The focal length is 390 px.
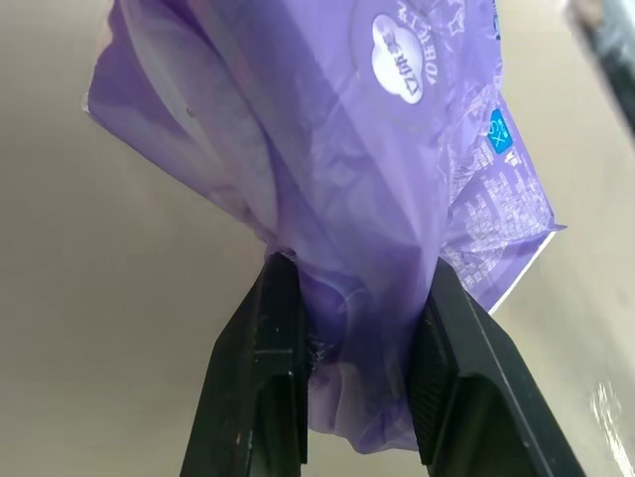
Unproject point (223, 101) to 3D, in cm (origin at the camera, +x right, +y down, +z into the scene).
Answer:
(-1.5, -2.2, 6.1)

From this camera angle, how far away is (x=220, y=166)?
0.067m

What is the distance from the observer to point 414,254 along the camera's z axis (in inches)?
2.46

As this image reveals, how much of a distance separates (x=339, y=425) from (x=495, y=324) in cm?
4.2

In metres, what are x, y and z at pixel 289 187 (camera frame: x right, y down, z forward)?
(-0.004, -0.008, 0.061)

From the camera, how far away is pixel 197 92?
62mm

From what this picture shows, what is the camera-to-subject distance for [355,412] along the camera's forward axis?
0.080 metres

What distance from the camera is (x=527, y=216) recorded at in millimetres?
130

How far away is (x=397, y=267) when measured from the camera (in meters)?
0.063

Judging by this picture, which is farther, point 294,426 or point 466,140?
point 466,140

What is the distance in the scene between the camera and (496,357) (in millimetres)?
60

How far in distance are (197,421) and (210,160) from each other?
0.042m

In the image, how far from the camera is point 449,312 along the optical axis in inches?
2.47

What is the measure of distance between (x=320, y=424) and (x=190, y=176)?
6.4 cm

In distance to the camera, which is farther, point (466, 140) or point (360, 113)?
point (466, 140)

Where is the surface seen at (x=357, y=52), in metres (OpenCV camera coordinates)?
(0.006, -0.029, 0.060)

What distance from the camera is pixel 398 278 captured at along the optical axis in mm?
63

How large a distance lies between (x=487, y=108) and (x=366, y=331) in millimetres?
75

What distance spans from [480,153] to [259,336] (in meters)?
0.094

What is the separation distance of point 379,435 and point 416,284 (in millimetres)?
38
